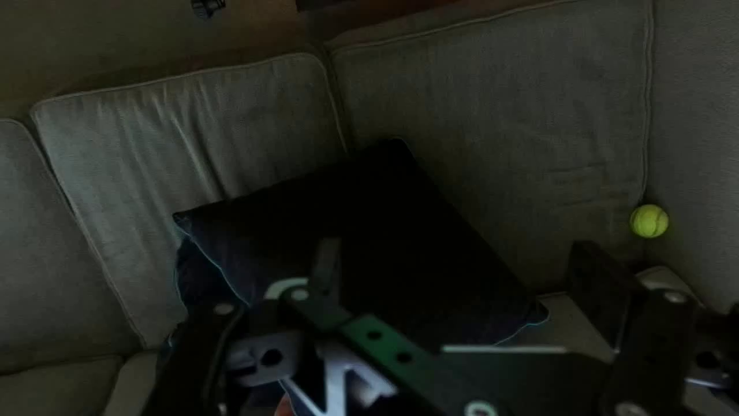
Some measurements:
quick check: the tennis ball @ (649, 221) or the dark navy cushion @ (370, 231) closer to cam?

The dark navy cushion

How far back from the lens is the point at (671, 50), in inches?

Roughly 26.5 in

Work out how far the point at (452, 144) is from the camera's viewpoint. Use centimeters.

Roughly 80.1 cm

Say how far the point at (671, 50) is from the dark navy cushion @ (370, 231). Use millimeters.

Roughly 557 mm

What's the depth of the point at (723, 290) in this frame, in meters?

Roughly 0.701 m

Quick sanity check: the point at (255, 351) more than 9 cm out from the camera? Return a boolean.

True

